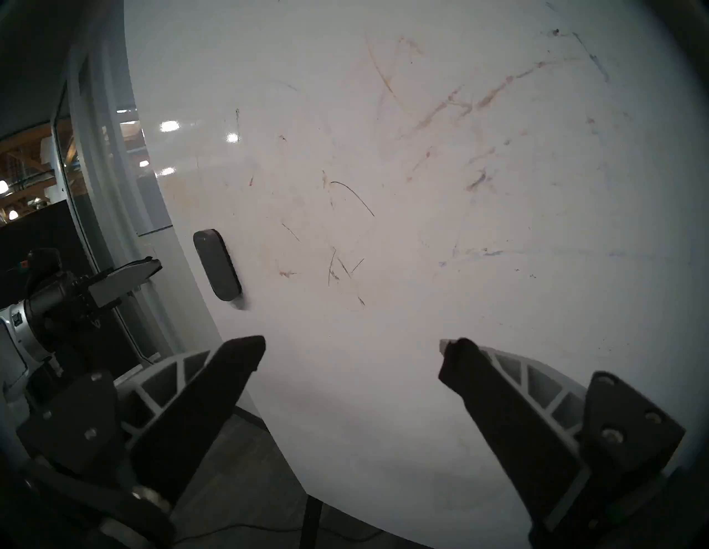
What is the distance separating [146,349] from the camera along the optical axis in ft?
7.100

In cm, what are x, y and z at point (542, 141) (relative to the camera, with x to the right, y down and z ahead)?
(14.1, -9.4, 17.7)

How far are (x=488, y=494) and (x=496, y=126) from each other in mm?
516

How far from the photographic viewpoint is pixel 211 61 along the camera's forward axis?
295 mm

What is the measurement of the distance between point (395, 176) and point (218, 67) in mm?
267

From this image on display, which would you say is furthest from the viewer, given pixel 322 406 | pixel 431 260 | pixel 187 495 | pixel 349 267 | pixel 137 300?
pixel 137 300

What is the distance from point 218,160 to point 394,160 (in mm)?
258

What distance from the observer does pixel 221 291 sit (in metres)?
0.464

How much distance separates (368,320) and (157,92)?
0.488m

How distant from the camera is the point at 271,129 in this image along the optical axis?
0.295m

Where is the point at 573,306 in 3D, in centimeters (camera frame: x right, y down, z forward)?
(19.3, 3.2, 21.0)

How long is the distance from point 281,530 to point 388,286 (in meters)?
1.308

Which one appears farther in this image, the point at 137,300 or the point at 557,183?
the point at 137,300

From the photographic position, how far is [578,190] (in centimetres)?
17.7

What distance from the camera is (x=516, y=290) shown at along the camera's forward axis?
232mm

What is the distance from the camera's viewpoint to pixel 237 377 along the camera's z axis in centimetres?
9.2

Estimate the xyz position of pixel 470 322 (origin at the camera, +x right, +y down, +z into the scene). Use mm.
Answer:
(122, 54, 268)

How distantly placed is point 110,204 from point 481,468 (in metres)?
1.912

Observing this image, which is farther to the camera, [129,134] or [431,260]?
[129,134]

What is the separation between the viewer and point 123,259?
1.374 meters

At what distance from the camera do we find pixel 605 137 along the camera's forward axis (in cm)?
15.2

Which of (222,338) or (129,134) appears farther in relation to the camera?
(129,134)

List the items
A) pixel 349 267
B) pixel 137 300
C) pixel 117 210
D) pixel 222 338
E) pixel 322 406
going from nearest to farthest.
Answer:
1. pixel 349 267
2. pixel 322 406
3. pixel 222 338
4. pixel 117 210
5. pixel 137 300
